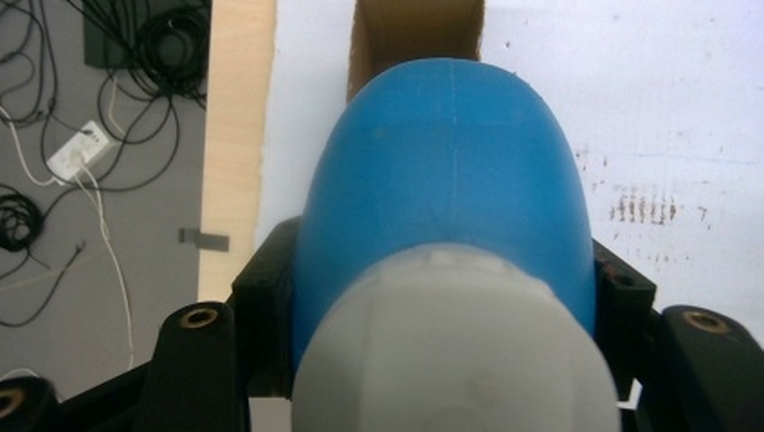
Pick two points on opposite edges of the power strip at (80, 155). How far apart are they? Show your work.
True size ≈ 10.1 cm
Opposite edges: (68, 141), (90, 166)
Size in pixels = √((90 − 68)² + (166 − 141)²) = 33 px
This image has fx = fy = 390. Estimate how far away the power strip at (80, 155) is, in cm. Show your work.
Distance from the camera = focal length × true size / size in pixels = 390 × 10.1 / 33 = 119.4 cm
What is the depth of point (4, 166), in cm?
123.8
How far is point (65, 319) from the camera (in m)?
1.259
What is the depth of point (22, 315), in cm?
127.6
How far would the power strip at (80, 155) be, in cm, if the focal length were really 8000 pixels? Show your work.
Distance from the camera = focal length × true size / size in pixels = 8000 × 10.1 / 33 = 2448.5 cm
